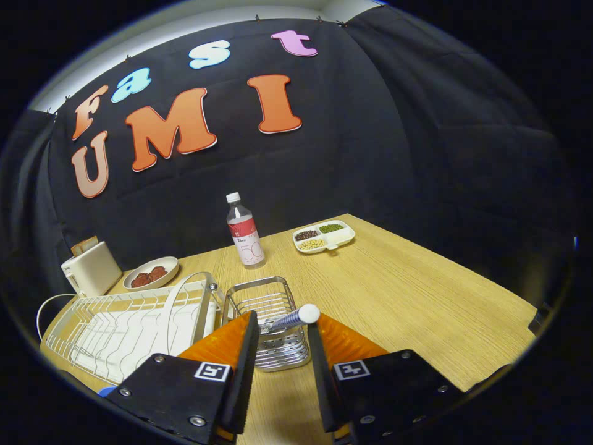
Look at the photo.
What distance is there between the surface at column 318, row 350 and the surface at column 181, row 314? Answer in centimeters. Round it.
32
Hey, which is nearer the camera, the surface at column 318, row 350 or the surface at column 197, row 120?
surface at column 318, row 350
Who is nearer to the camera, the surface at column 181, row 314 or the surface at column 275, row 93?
surface at column 181, row 314
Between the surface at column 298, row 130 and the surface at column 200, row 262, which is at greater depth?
surface at column 298, row 130
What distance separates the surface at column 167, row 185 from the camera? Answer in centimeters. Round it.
63
